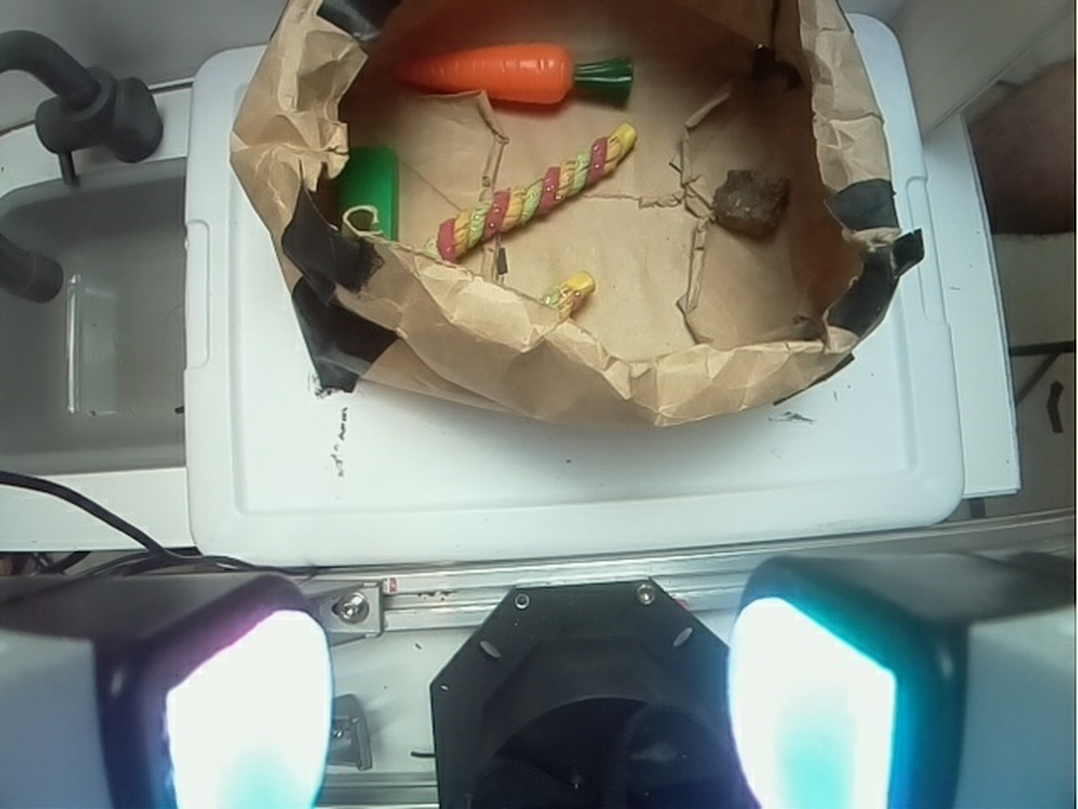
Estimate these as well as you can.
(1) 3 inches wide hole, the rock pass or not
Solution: yep
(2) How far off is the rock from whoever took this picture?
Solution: about 11 inches
